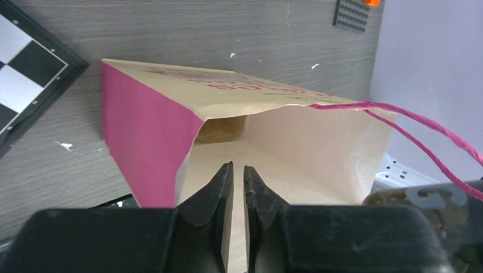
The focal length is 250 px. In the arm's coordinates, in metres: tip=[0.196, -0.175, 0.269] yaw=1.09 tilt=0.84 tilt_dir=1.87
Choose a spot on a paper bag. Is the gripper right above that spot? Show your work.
Paper bag: pixel (312, 149)
Going straight down, the gripper lands at: (124, 105)
Offset right in the picture ≈ 0.166 m
Offset up in the picture ≈ -0.046 m
Picture right, in the arm's axes = (cos(yaw), sin(yaw)) = (cos(1.09), sin(1.09)) = (0.462, 0.887)
Picture up, in the arm's axes = (-sin(yaw), cos(yaw)) = (-0.887, 0.462)
Move = offset right × picture right + offset up × picture up = 0.166 × (0.462, 0.887) + (-0.046) × (-0.887, 0.462) = (0.117, 0.126) m
Target = tip + move = (0.196, -0.175) + (0.117, 0.126) = (0.313, -0.049) m
Length of the move = √(0.117² + 0.126²) = 0.172 m
Lined up (within 0.02 m)? 0.172 ≥ 0.02, so no
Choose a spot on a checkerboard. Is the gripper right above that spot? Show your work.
Checkerboard: pixel (43, 66)
Going straight down, the gripper lands at: (124, 105)
Offset right in the picture ≈ -0.081 m
Offset up in the picture ≈ 0.055 m
Picture right, in the arm's axes = (cos(yaw), sin(yaw)) = (cos(1.09), sin(1.09)) = (0.462, 0.887)
Picture up, in the arm's axes = (-sin(yaw), cos(yaw)) = (-0.887, 0.462)
Move = offset right × picture right + offset up × picture up = -0.081 × (0.462, 0.887) + 0.055 × (-0.887, 0.462) = (-0.086, -0.046) m
Target = tip + move = (0.196, -0.175) + (-0.086, -0.046) = (0.110, -0.221) m
Length of the move = √((-0.086)² + (-0.046)²) = 0.098 m
Lined up (within 0.02 m)? 0.098 ≥ 0.02, so no
